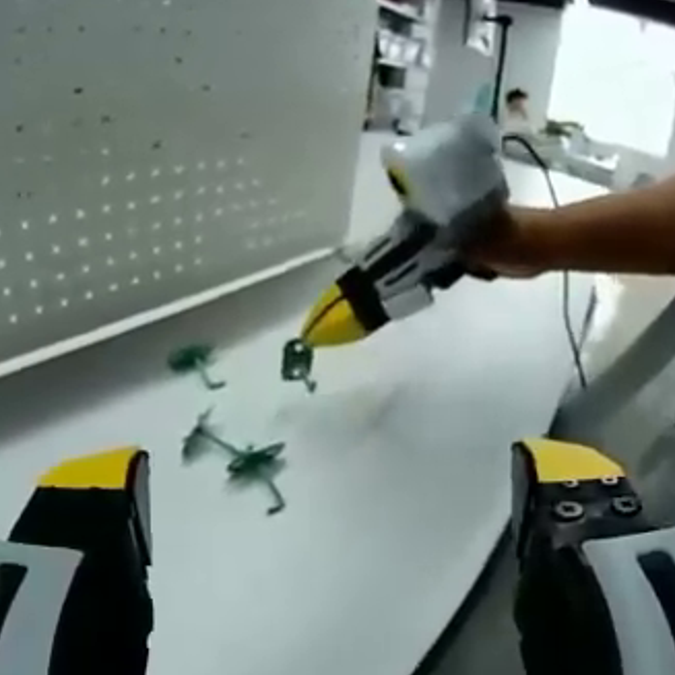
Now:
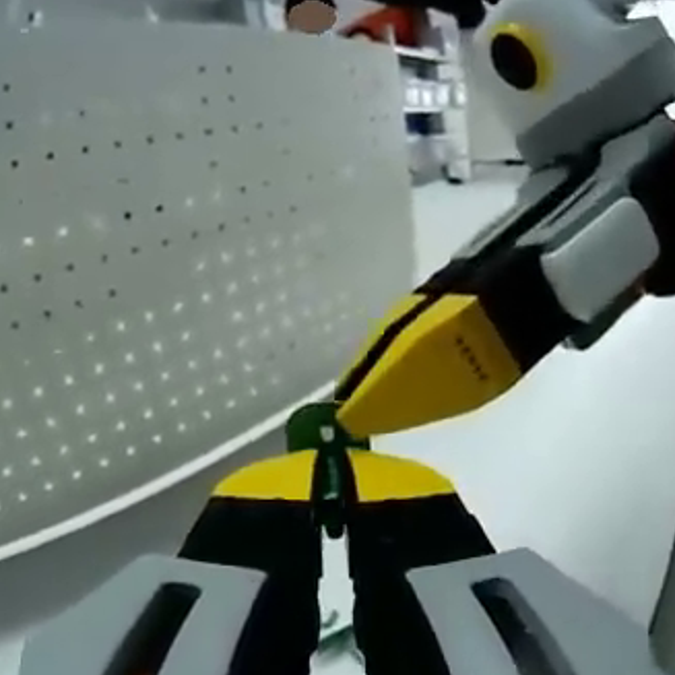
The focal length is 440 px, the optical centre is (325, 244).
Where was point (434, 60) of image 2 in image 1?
[411, 18]
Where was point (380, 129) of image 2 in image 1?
[347, 68]
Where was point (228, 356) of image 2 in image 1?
[166, 230]
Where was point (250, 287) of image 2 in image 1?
[197, 174]
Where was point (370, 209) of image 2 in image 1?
[313, 132]
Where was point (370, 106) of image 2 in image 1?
[341, 46]
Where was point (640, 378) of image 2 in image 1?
[525, 334]
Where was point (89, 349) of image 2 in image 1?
[52, 200]
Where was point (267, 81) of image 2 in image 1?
[250, 3]
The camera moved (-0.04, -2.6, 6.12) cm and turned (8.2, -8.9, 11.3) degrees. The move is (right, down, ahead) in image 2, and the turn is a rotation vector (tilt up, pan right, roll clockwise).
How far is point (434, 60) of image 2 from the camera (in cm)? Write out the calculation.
Match in image 1: (411, 18)
Lens distortion: too large to triangulate
Estimated depth ≈ 423.0 cm
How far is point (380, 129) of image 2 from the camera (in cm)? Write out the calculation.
Match in image 1: (347, 68)
Lens distortion: too large to triangulate
Estimated depth ≈ 48.3 cm
